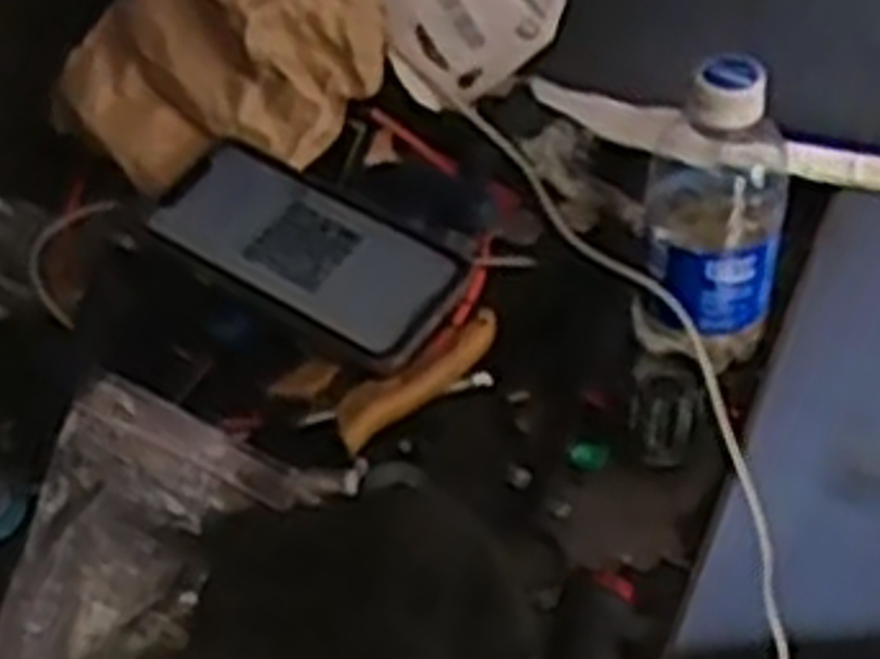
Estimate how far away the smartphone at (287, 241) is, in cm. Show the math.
Opposite edges: (180, 187), (440, 325)
Real size across the view ≈ 13.8 cm
Size in the image = √((440 − 180)² + (325 − 187)²) = 294 px
Focal length ≈ 1600 px
Depth = focal length × real size / size in the image = 1600 × 13.8 / 294 = 75.1 cm
